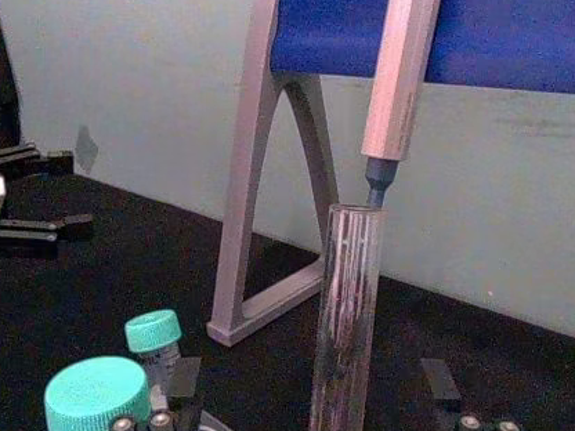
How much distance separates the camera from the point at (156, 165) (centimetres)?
71.9 centimetres
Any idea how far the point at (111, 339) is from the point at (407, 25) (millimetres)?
317 millimetres
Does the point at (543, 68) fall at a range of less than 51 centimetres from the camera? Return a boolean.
true
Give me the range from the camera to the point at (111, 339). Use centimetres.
42.8 centimetres
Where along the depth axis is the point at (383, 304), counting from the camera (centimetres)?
46.3 centimetres
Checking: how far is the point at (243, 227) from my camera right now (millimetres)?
392 millimetres
